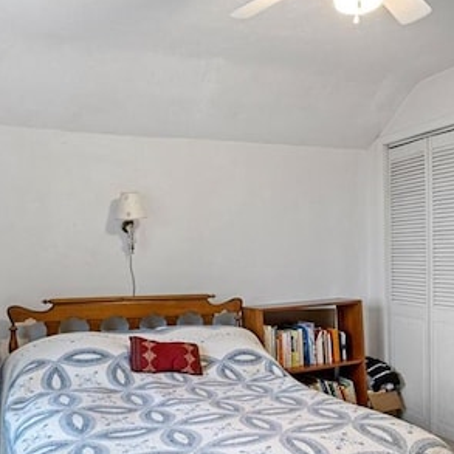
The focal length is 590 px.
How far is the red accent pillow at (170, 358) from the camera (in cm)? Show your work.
Edges: (129, 354), (202, 359)
Physical size ≈ 39.2 cm
Size in the image = sqrt((202 - 129)^2 + (359 - 354)^2) = 73 px
Distance from the camera = focal length * physical size / size in the image = 590 * 39.2 / 73 = 316.8 cm
